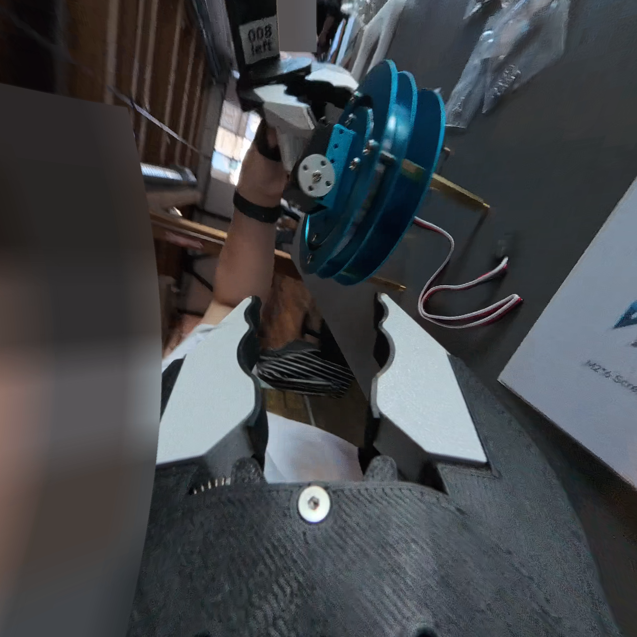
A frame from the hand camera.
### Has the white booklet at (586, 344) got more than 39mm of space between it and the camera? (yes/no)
Yes.

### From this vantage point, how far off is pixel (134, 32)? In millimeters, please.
3560mm.

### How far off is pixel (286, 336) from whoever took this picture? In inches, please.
189.2in.

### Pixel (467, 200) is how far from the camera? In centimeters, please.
14.1cm.

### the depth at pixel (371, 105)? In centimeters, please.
14.0cm.

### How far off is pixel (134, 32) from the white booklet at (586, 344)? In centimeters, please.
575.2cm.

